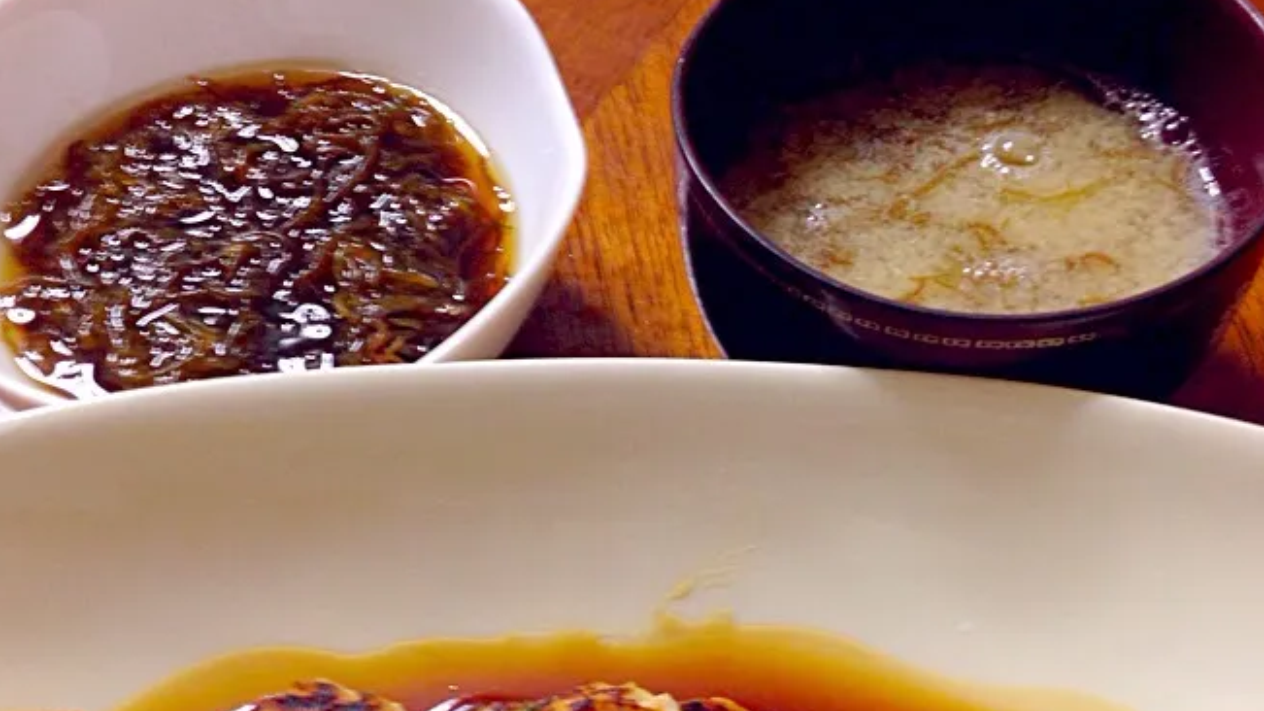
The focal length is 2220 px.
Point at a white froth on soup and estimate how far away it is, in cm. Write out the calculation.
Pixel: (983, 191)
Edge pixels: (727, 175), (1220, 203)
Apparent span = √((1220 - 727)² + (203 - 175)²) = 494 px
Real span ≈ 8.7 cm
Depth = focal length · real span / apparent span = 2220 · 8.7 / 494 = 39.1 cm
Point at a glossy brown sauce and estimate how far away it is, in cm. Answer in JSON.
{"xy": [251, 234], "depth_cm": 41.9}
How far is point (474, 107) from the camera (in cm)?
43.4
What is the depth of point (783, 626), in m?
0.390
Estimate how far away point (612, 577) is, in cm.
39.2
